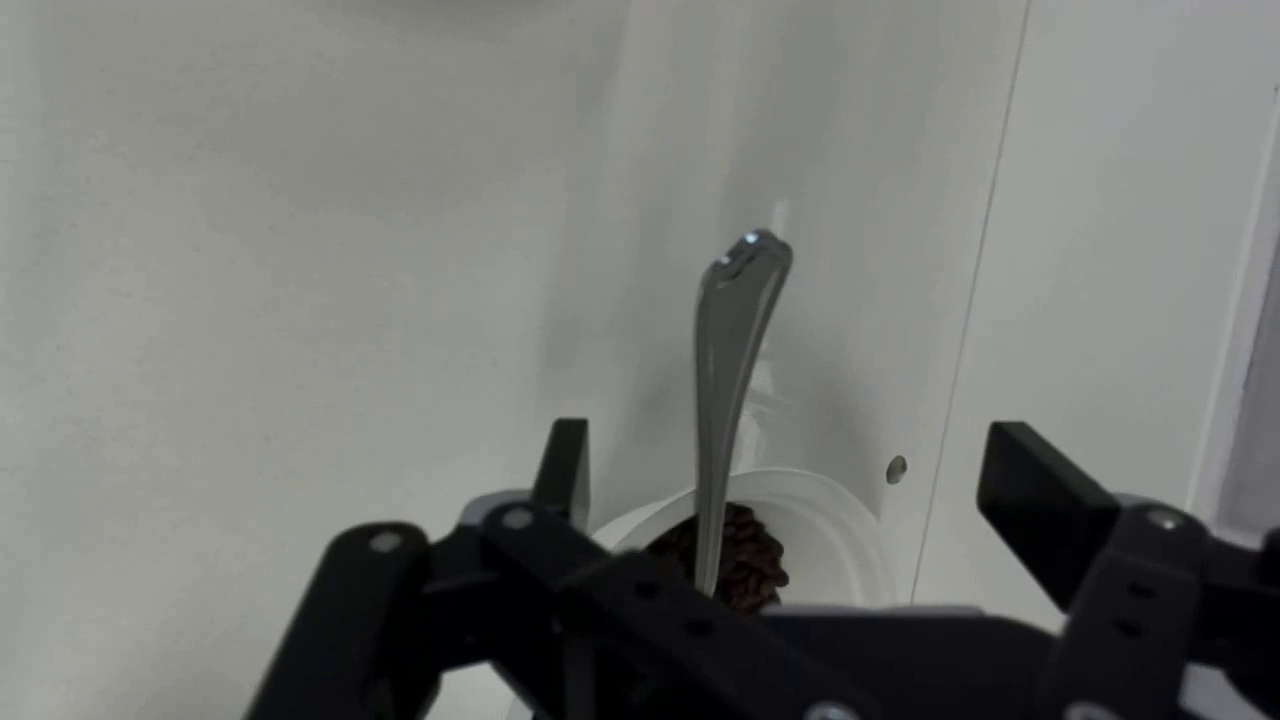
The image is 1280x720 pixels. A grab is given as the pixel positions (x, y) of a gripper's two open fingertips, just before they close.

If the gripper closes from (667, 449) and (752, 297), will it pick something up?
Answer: No

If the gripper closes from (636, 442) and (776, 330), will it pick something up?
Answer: No

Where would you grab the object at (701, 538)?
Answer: [[662, 351], [746, 408]]

